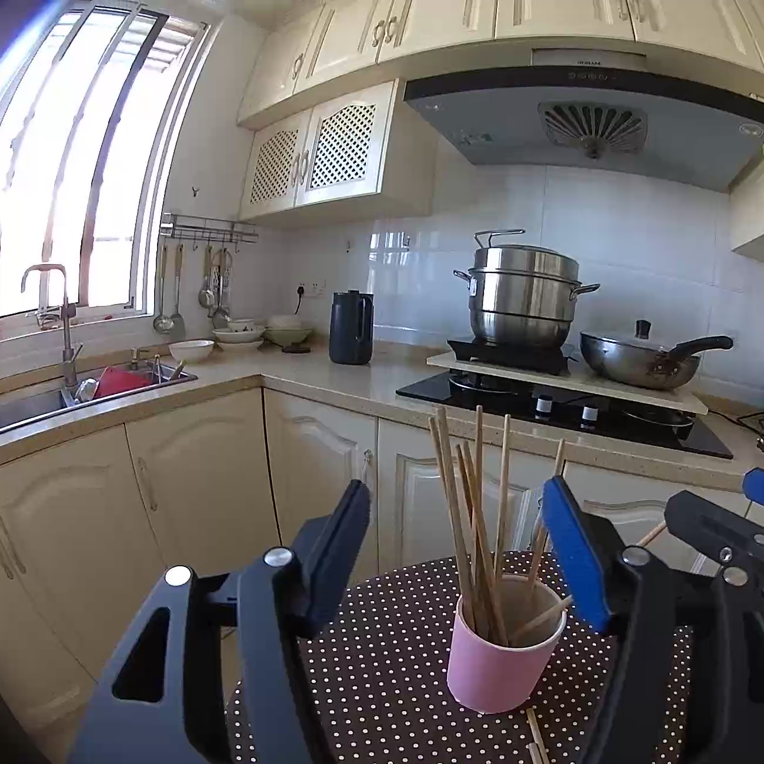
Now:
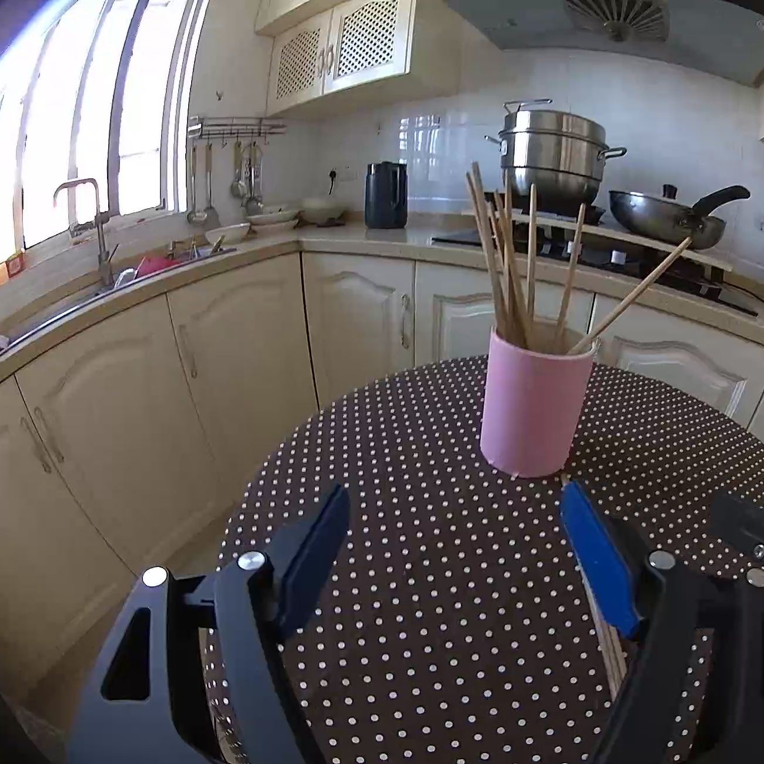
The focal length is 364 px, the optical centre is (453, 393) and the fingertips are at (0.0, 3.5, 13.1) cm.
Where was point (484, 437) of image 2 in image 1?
[450, 680]
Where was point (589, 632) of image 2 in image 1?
out of view
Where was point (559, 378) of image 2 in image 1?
[523, 662]
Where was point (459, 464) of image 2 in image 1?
[423, 693]
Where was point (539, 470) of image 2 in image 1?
[505, 707]
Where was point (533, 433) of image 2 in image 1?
[497, 691]
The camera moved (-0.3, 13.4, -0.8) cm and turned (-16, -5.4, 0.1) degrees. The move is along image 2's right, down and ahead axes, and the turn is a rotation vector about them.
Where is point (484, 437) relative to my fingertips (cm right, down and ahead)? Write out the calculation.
Match in image 1: (450, 680)
Lens distortion: too large to triangulate
Depth ≈ 30.8 cm
Right of the camera = (x − centre x) × depth / focal length = (484 − 453) × 30.8 / 364 = 2.6 cm
Down from the camera = (y − centre y) × depth / focal length = (437 − 393) × 30.8 / 364 = 3.7 cm
Offset = (right, down, depth) − fingertips = (2.6, 3.7, 30.8) − (0.0, 3.5, 13.1) = (2.6, 0.2, 17.7) cm
If I closed now, would that point be between the fingertips? no
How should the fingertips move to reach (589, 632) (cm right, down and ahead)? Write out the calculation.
Match in image 1: out of view, so can't triangulate
Depth ≈ 17.5 cm
Right of the camera ≈ 8.3 cm
Down from the camera ≈ 14.6 cm
Offset = (right, down, depth) − fingertips = (8.3, 14.6, 17.5) − (0.0, 3.5, 13.1) = (8.3, 11.1, 4.4) cm
If I closed now, would that point be between the fingertips? no
